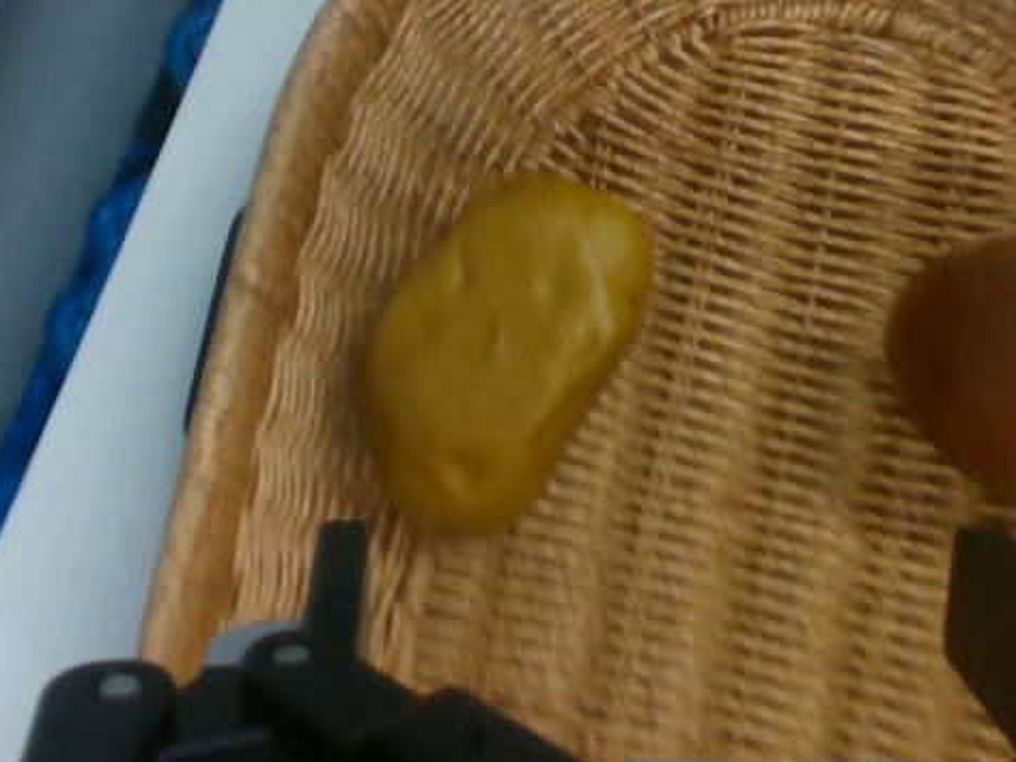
Q1. From this photo, how wide is the potato?
A. 3.0 cm
B. 10.2 cm
C. 5.5 cm
A1. C. 5.5 cm

Q2. Give the depth of the mushroom relative to the camera.
A. 146.6 cm
B. 84.8 cm
C. 28.3 cm
D. 49.0 cm
A2. C. 28.3 cm

Q3. how big is the potato lengthwise
A. 9.2 cm
B. 5.8 cm
A3. A. 9.2 cm

